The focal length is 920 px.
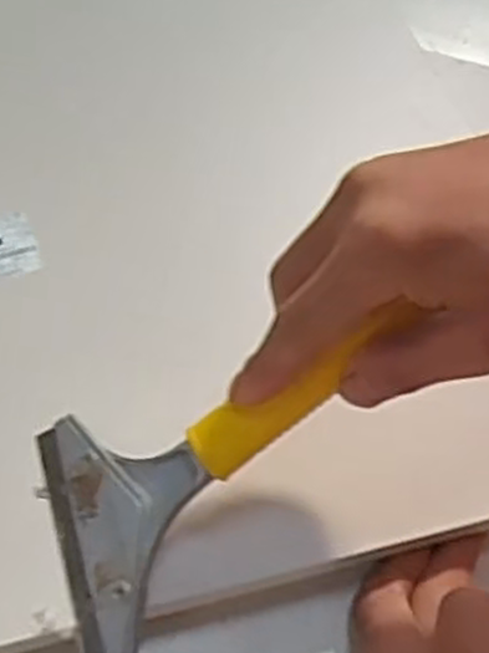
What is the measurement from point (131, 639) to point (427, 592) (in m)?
0.133

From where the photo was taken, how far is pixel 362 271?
1.023 feet

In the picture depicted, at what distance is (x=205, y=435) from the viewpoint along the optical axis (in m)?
0.370

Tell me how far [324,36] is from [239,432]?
41.6cm

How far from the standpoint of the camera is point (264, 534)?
1.349 feet

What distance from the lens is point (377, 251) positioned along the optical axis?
0.308m

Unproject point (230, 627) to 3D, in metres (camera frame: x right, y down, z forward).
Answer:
(-0.008, 0.127, 0.424)

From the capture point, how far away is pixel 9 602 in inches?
23.99

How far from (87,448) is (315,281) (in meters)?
0.131

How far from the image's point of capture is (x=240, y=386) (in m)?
0.361

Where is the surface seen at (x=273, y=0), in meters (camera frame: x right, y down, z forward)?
(0.023, -0.243, 0.671)

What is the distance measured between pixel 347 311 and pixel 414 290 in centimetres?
2.3

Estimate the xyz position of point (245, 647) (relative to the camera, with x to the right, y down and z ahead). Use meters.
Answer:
(-0.001, 0.134, 0.421)

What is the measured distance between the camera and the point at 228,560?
1.314ft

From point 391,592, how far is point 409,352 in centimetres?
13.4

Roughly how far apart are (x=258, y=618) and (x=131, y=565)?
0.269 ft

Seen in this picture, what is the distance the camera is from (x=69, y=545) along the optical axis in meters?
0.389

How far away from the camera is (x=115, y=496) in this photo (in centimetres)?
38.4
